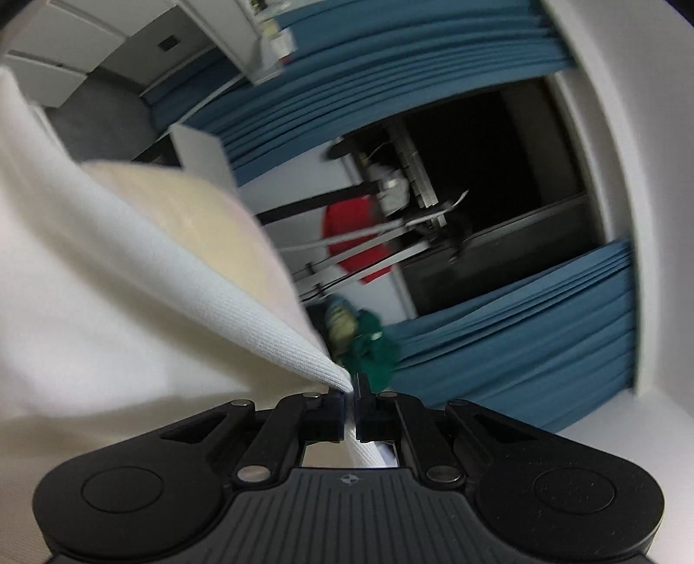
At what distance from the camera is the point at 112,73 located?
0.987 m

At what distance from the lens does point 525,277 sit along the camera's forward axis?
76.00 inches

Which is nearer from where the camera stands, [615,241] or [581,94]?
[581,94]

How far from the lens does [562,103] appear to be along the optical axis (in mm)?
1511

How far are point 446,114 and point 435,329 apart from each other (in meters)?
1.350

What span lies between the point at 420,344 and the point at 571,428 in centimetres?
150.5

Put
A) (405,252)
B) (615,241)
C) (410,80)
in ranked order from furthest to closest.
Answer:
(615,241) → (410,80) → (405,252)

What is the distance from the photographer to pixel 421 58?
1381 millimetres

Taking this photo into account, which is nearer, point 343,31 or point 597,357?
point 343,31

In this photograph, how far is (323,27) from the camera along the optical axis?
4.246 feet

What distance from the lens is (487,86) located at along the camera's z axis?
148.5 centimetres

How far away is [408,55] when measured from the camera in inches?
54.50

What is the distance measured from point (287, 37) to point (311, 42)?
19.4 centimetres

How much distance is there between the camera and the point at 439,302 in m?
1.999

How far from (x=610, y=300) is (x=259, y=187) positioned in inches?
95.06

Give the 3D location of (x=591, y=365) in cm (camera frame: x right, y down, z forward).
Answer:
(179.5, 46.3, 186.3)

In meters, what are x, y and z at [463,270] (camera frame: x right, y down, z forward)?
(0.731, -0.199, 1.941)

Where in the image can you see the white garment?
(130, 304)
